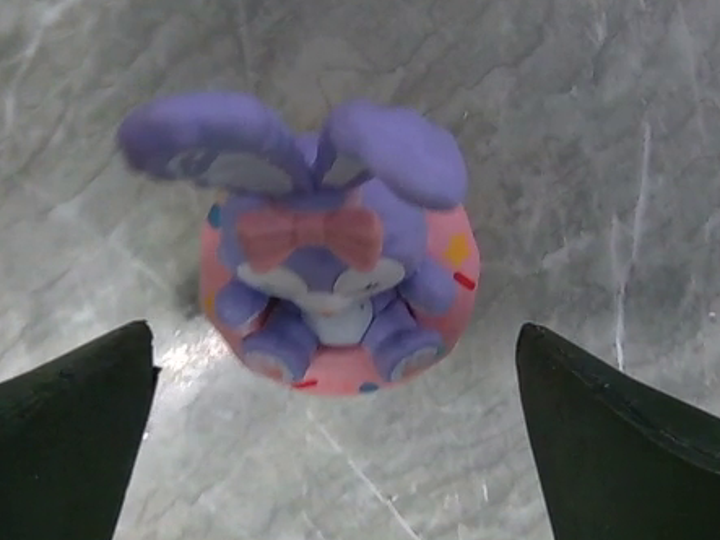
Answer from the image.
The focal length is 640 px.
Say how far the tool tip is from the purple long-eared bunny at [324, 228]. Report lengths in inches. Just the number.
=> 2.4
